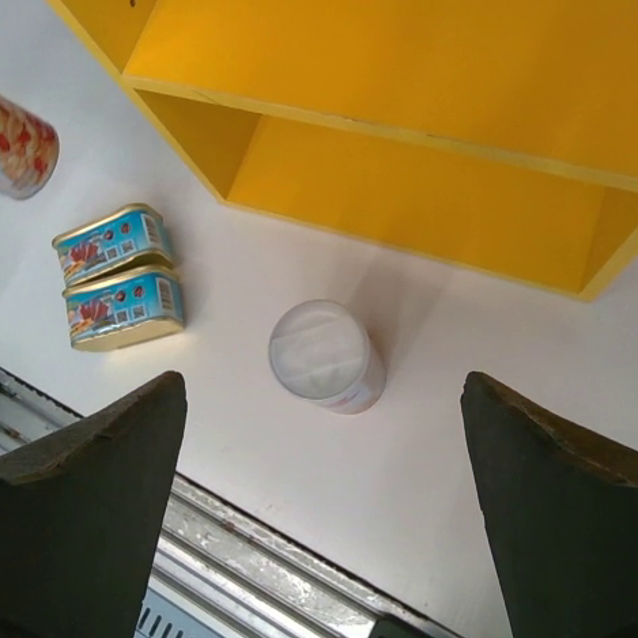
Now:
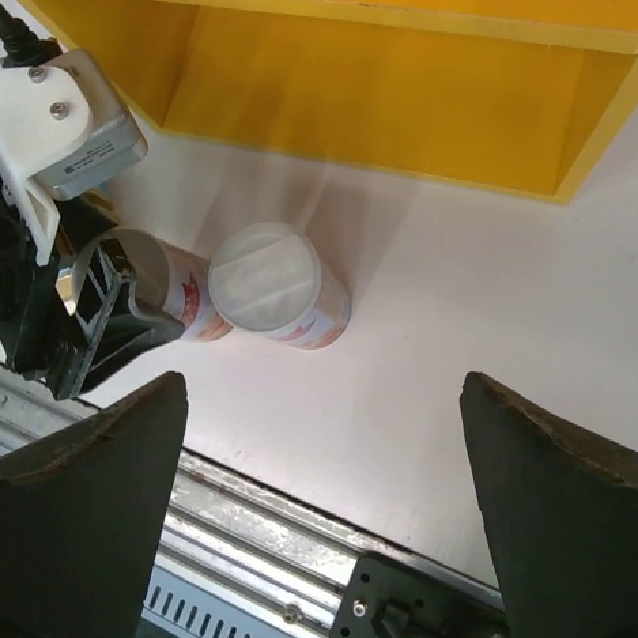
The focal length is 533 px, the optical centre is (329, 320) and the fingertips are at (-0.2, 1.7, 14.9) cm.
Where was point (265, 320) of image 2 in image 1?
[316, 389]
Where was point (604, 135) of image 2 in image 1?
[629, 254]
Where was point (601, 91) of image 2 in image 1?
[627, 216]
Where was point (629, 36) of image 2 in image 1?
out of view
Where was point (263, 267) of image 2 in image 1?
[318, 342]
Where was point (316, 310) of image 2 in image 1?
[361, 384]
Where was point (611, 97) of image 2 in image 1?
[636, 225]
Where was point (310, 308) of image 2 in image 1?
[357, 382]
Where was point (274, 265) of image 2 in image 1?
[328, 341]
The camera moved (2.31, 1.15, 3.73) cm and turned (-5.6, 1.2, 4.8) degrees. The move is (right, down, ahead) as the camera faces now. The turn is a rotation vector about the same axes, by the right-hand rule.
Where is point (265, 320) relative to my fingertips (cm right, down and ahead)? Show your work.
In image 1: (316, 389)
Lens distortion: small
Without the rotation = (316, 389) rotated by (5.6, -1.2, -4.8) degrees = (309, 338)
Parallax in x = 309 - 265 = 44 px
Pixels from centre = 309 - 329 = -20 px
Depth = (focal length * move right - pixels from centre * move ahead) / parallax = (533 * 2.31 - (-20) * 3.73) / 44 = (1231.23 - (-74.6)) / 44 = 1305.83 / 44 = 29.7 cm
Right of the camera = (x - centre x) * depth / focal length = (265 - 329) * 29.7 / 533 = -3.6 cm
Down from the camera = (y - centre y) * depth / focal length = (320 - 320) * 29.7 / 533 = 0.0 cm
Offset = (right, down, depth) - fingertips = (-3.6, 0.0, 29.7) - (-0.2, 1.7, 14.9) = (-3.4, -1.7, 14.8) cm
Would the fingertips close on that exact spot? no
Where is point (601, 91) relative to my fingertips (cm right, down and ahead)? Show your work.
In image 1: (627, 216)
Lens distortion: small
Without the rotation = (627, 216) rotated by (5.6, -1.2, -4.8) degrees = (608, 137)
Parallax in y = 137 - 91 = 46 px
Pixels from centre = 137 - 320 = -183 px
Depth = (focal length * move down - pixels from centre * move ahead) / parallax = (533 * 1.15 - (-183) * 3.73) / 46 = (612.95 - (-682.59)) / 46 = 1295.54 / 46 = 28.2 cm
Right of the camera: about 14.6 cm
Down from the camera: about -12.3 cm
Offset = (right, down, depth) - fingertips = (14.6, -12.3, 28.2) - (-0.2, 1.7, 14.9) = (14.8, -14.0, 13.3) cm
Would the fingertips close on that exact spot? no
